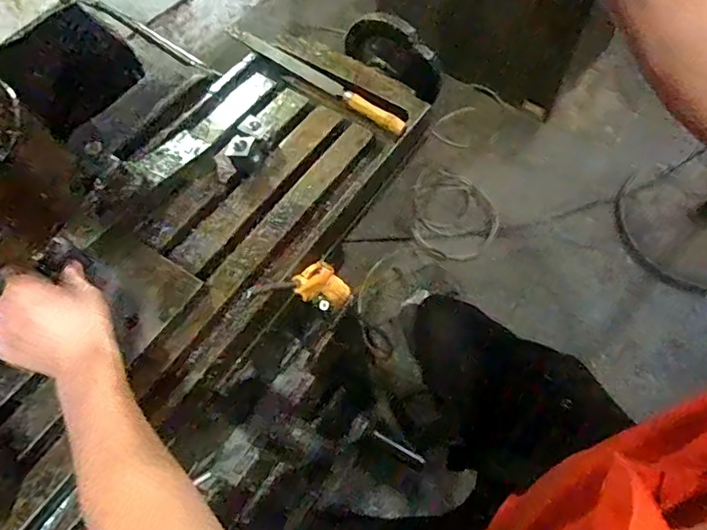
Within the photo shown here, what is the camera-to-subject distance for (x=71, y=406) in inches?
14.45

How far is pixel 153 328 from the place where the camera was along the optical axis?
0.458m

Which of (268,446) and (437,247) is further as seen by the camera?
(437,247)

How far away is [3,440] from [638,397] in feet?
4.396

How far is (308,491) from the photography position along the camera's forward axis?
0.610m

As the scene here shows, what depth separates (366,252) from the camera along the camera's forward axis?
1479 millimetres

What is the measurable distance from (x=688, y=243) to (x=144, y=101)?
1.565 meters

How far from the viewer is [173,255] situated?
51.1 centimetres

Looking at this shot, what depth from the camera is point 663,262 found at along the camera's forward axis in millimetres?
1482

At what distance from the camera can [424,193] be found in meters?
1.573

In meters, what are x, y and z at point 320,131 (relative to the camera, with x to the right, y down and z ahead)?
(-0.037, -0.157, 0.589)

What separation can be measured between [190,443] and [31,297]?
25.3 cm

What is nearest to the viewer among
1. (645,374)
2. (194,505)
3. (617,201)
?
(194,505)

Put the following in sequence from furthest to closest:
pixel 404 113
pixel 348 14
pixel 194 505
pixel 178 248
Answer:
1. pixel 348 14
2. pixel 404 113
3. pixel 178 248
4. pixel 194 505

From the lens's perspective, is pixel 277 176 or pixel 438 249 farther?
pixel 438 249

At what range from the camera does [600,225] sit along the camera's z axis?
5.079 feet

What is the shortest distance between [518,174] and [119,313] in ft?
4.662

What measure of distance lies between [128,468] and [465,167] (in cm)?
146.7

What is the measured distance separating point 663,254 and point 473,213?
60.3cm

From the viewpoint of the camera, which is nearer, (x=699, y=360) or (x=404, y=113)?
(x=404, y=113)

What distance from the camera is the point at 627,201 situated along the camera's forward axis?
1563mm

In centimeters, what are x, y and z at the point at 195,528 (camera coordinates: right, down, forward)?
(-9.2, 15.4, 29.9)

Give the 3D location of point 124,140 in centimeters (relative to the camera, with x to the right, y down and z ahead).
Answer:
(-25.3, -13.9, 57.5)
